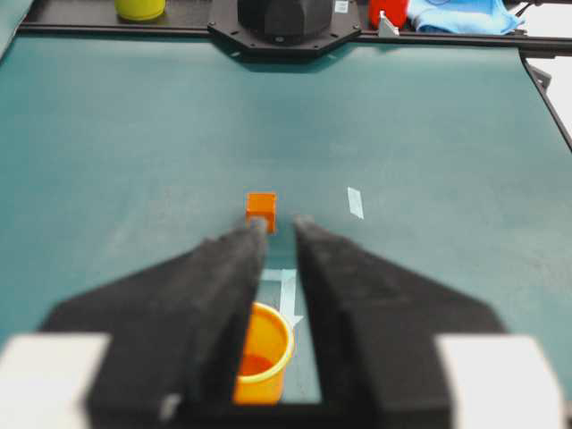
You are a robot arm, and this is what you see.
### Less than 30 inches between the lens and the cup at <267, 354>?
Yes

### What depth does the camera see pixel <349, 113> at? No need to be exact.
26 inches

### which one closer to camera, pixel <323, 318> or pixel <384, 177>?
Pixel <323, 318>

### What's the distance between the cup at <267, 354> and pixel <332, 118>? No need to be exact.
13 inches

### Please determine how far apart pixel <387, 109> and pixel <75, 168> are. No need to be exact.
14 inches

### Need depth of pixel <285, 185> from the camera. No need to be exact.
22 inches

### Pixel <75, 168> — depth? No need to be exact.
22 inches

